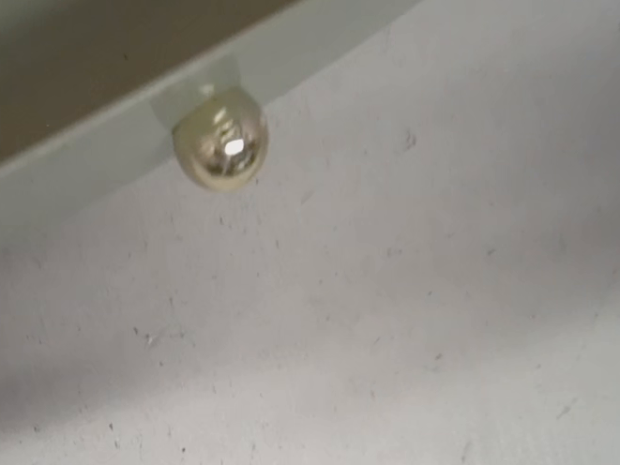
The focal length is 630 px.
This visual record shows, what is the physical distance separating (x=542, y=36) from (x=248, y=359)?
0.514ft

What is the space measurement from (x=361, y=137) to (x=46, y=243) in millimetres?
115

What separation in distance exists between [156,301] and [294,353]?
2.02 inches

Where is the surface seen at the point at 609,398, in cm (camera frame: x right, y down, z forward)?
(10.5, 6.0, 27.0)

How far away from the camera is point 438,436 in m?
0.241

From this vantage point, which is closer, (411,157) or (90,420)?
(90,420)

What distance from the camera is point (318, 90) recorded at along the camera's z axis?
23.4 cm

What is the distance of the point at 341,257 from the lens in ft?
0.763

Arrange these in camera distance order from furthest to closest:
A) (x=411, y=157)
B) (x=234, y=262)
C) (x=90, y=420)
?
1. (x=411, y=157)
2. (x=234, y=262)
3. (x=90, y=420)

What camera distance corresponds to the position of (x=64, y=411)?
18.8cm

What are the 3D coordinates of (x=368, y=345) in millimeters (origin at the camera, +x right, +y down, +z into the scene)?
(18, 38, 233)

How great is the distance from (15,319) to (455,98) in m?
0.172

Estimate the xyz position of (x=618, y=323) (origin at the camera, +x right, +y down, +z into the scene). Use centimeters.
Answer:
(10.9, 3.4, 27.5)

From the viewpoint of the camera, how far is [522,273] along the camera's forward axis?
260 millimetres

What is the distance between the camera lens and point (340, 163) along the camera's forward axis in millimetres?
235

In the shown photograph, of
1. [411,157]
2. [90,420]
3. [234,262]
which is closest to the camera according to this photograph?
[90,420]

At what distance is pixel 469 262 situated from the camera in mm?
252

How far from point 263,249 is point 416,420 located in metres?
0.079

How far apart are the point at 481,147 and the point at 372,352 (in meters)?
0.080

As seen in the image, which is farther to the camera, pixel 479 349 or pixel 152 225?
pixel 479 349

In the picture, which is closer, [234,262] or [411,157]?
[234,262]

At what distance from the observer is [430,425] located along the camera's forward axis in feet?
0.788

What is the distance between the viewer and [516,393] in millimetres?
255
